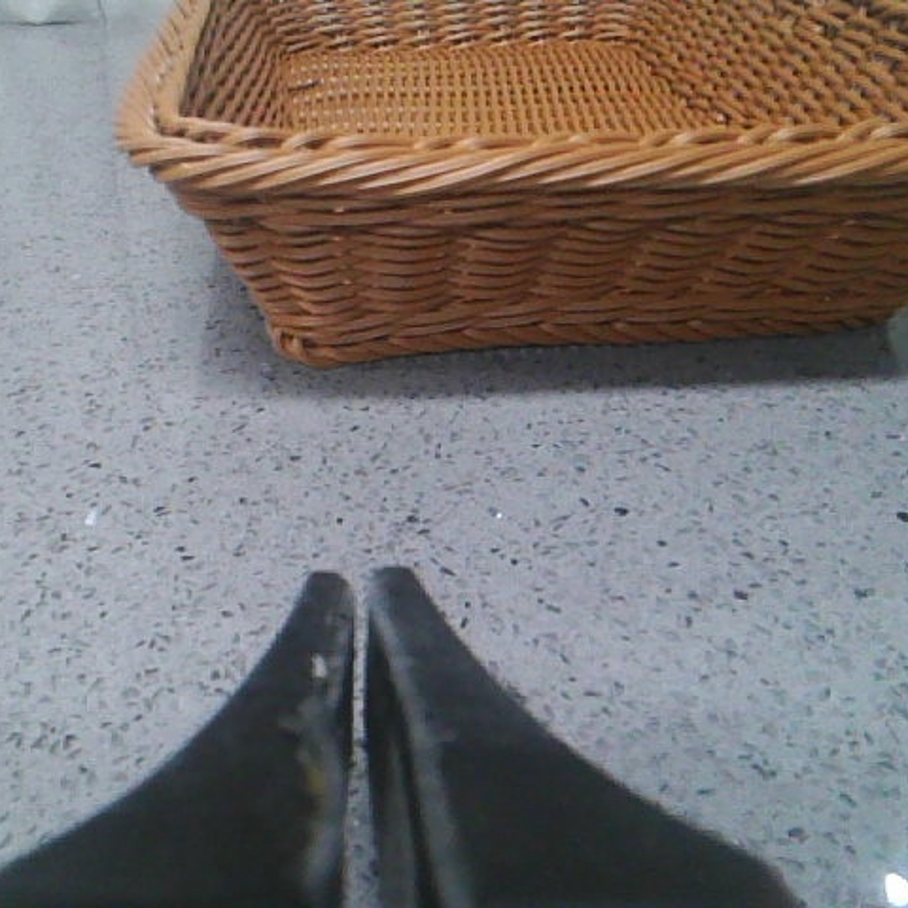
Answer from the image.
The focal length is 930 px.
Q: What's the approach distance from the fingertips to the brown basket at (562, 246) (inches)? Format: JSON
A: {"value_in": 4.3}
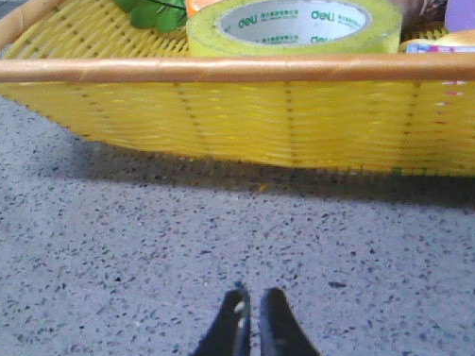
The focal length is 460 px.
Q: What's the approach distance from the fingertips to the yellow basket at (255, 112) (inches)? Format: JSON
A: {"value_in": 3.8}
